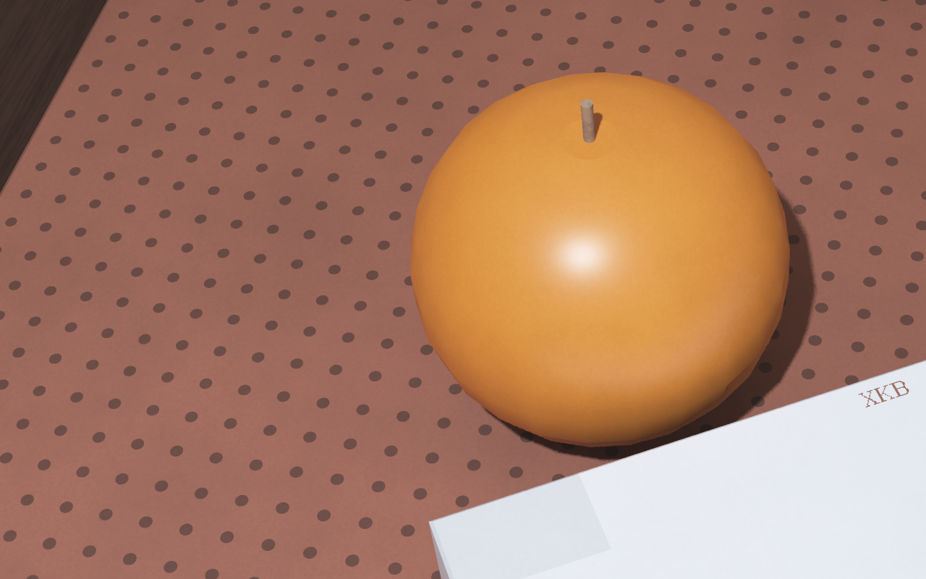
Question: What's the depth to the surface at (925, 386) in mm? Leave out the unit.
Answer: 392

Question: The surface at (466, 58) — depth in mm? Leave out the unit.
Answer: 522

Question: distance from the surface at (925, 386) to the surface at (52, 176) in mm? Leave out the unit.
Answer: 240

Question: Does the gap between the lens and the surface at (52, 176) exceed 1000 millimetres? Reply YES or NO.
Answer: NO.

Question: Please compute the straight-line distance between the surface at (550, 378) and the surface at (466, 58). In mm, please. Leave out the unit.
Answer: 154

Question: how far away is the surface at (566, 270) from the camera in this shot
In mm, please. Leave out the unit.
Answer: 383

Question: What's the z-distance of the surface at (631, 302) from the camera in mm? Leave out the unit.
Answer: 383

